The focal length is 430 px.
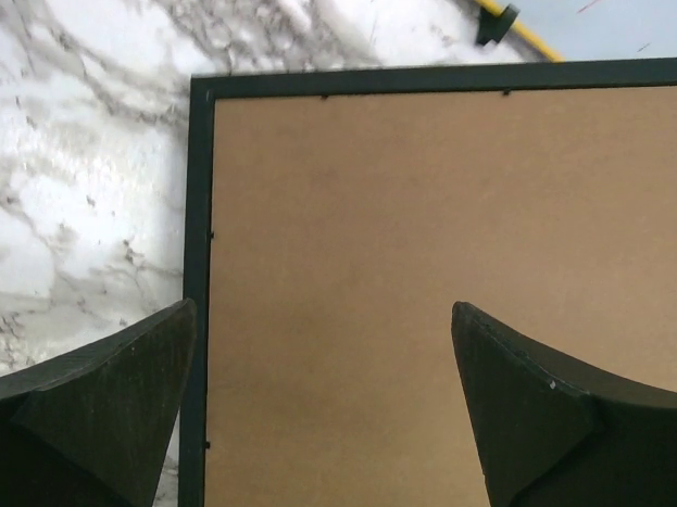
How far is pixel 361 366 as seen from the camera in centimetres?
26.2

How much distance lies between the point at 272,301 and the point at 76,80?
0.600 feet

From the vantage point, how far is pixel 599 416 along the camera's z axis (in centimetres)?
6.4

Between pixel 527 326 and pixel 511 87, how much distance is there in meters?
0.147

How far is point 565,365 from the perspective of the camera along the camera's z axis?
0.291 ft

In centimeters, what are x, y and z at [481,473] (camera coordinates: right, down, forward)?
(8.5, 13.1, 24.9)

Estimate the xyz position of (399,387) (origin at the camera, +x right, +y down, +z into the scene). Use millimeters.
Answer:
(37, 81, 258)

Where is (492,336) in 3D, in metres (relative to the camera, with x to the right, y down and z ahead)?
(0.040, 0.021, 0.109)

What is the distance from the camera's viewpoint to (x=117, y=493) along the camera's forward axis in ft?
0.319

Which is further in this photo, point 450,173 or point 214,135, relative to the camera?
point 214,135

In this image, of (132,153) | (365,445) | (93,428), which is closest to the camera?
(93,428)

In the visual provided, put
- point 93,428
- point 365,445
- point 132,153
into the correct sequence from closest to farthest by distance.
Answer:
point 93,428, point 365,445, point 132,153

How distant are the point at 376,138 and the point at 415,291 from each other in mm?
100

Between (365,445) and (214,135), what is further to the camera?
(214,135)

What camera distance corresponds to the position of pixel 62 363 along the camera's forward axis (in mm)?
92

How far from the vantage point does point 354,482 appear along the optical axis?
258 mm

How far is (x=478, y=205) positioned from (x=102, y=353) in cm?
22.1

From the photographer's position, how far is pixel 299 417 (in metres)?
0.265

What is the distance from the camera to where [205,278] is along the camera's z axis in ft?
0.912

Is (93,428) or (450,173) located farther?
(450,173)

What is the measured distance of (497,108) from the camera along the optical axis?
26.3 centimetres

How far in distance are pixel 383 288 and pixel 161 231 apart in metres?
0.155

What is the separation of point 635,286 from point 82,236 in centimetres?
33.8
